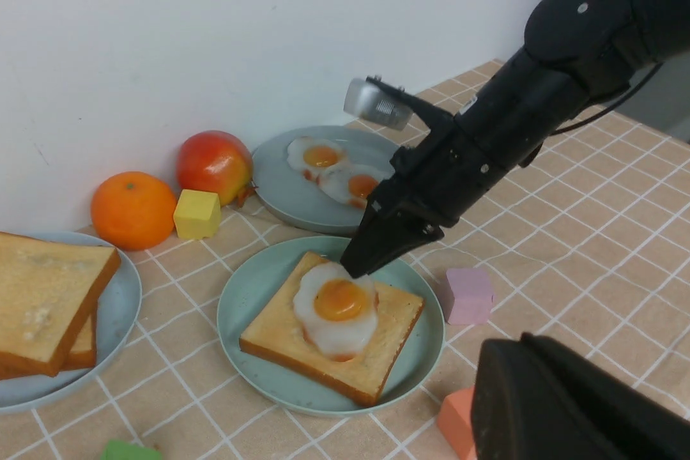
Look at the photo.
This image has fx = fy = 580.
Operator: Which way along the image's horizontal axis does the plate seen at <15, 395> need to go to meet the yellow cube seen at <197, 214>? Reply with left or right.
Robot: right
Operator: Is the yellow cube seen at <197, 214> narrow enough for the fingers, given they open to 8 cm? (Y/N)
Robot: Y
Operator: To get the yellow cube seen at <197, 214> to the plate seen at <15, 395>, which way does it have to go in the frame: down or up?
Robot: down
